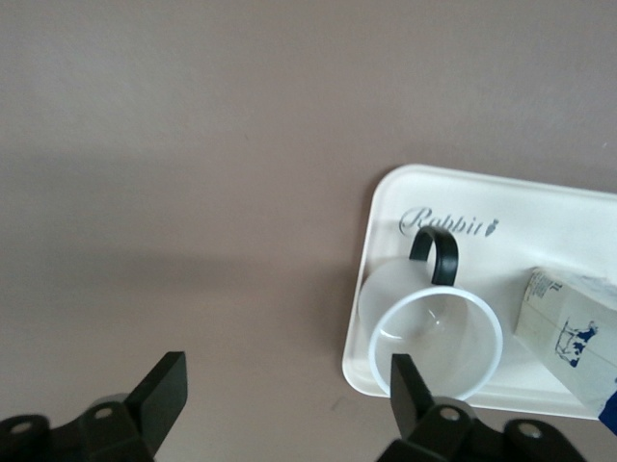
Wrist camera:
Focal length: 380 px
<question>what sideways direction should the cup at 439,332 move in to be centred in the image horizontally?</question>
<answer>left</answer>
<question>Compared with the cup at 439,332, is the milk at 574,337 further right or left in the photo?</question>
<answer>right</answer>
